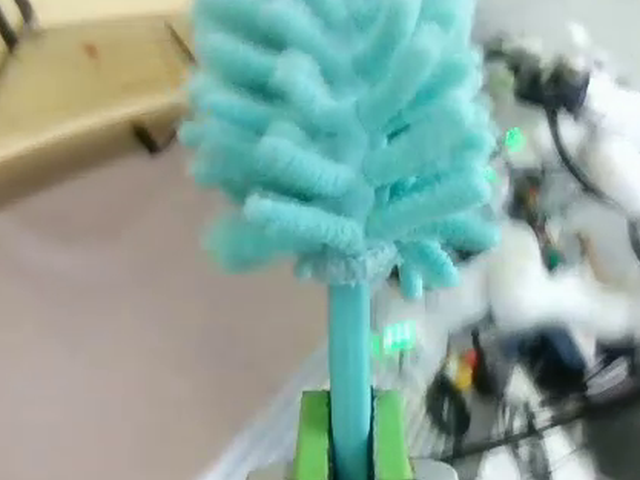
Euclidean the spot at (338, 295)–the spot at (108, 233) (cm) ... 65.2
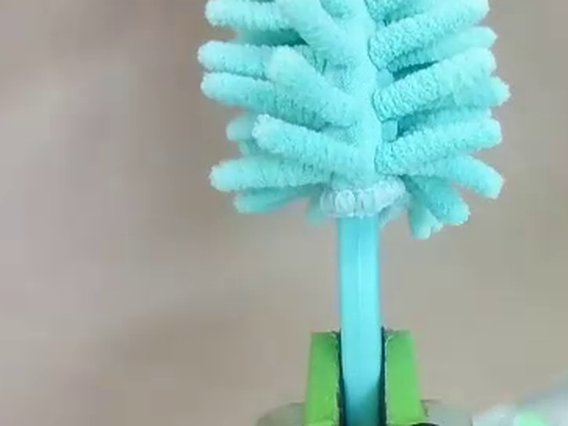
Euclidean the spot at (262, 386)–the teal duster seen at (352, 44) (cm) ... 31.8
